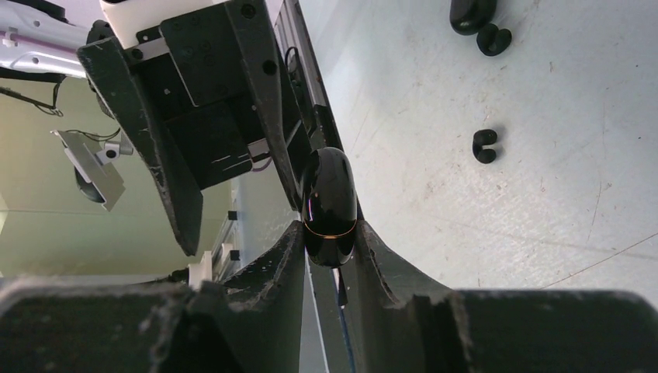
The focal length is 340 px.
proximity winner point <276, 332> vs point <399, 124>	Point <276, 332>
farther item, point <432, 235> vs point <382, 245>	Point <432, 235>
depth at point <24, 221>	154 centimetres
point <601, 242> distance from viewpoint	19 centimetres
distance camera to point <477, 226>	27 centimetres
